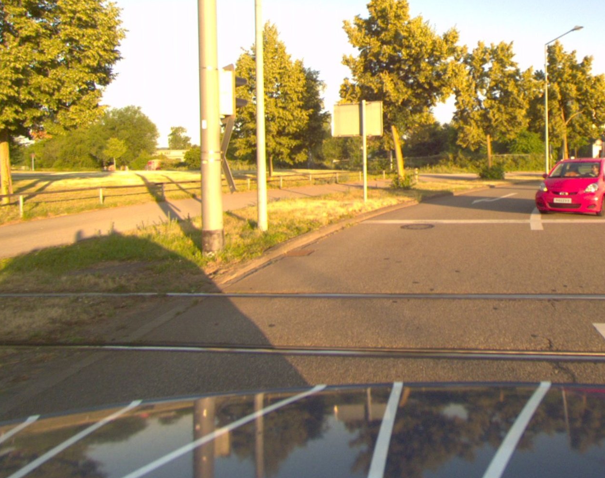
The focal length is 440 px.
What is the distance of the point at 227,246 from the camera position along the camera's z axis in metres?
8.97

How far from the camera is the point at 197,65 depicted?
23.2ft

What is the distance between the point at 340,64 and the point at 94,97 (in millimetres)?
9254

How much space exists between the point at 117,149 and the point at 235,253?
7974cm

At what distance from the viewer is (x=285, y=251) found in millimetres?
8143

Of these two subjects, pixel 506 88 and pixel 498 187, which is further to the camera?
pixel 506 88

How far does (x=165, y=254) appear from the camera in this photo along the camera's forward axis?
8.66 m

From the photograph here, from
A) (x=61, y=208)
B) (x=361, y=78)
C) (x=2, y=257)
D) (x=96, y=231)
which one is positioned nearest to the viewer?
(x=2, y=257)

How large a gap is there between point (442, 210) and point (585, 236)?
211 inches

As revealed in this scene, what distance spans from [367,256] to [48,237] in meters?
7.91

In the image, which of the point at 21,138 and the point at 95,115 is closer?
the point at 95,115

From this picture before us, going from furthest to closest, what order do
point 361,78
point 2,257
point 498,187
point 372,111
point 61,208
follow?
point 498,187 > point 361,78 > point 61,208 > point 372,111 > point 2,257

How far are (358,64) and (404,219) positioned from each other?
9.57 m

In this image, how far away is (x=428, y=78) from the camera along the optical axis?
55.2 ft

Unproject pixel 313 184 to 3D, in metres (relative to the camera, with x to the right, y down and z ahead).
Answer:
(0.82, -3.09, 25.22)

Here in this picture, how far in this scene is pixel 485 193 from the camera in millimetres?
18231

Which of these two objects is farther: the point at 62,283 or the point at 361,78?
the point at 361,78

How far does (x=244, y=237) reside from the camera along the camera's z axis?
32.2ft

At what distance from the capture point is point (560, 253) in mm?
6773

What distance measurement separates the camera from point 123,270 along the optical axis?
7.97 meters

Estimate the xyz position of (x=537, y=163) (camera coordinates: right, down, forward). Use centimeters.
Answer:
(2562, -775, 4268)

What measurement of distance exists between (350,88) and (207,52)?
13024 millimetres

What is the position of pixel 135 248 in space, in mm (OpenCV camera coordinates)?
(-3051, 100, 9503)
